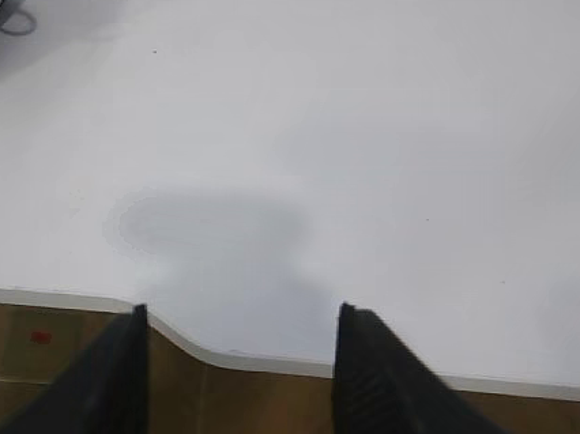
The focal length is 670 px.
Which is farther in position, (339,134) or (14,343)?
(14,343)

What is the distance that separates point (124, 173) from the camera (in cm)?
37.0

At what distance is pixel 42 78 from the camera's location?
403mm

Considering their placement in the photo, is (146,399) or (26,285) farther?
(26,285)

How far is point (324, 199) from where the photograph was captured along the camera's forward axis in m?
0.375

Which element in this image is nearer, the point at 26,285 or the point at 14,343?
the point at 26,285

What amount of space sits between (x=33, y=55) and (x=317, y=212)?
207 mm

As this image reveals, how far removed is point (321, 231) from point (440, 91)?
137 millimetres

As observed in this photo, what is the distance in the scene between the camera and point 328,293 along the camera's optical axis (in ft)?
1.123

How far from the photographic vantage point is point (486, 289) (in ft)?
1.161

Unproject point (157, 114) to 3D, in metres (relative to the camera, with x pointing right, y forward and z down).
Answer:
(-0.080, 0.397, -0.061)

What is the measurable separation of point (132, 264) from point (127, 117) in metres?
0.101

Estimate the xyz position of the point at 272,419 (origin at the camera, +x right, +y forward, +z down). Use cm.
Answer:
(-2.7, 106.3, 32.2)

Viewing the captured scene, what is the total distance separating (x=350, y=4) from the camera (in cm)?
47.1

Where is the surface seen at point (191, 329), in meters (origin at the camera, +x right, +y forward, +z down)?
(-0.048, 0.322, 0.055)

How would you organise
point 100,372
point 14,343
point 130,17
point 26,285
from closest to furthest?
point 100,372, point 26,285, point 130,17, point 14,343

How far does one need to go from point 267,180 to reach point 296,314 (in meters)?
0.084

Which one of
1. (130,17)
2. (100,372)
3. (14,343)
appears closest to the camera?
(100,372)

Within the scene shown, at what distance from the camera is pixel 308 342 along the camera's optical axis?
0.326 meters

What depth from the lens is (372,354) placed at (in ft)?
0.327

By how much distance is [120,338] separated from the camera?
10.3 cm

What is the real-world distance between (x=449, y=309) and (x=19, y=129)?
0.258 metres

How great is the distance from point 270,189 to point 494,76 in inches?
6.98
